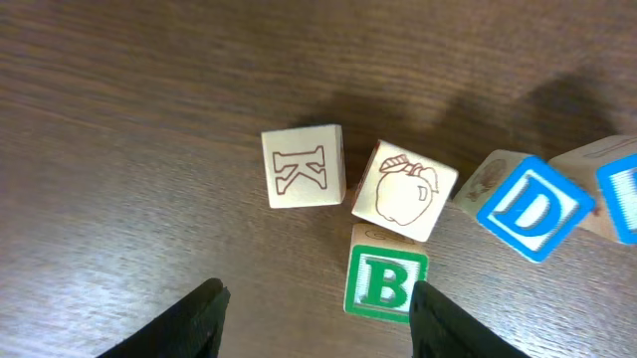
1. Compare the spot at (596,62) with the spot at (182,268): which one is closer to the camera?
the spot at (596,62)
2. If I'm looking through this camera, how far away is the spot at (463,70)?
14.1cm
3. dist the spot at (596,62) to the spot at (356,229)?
12.2cm
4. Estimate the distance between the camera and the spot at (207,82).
15.7cm
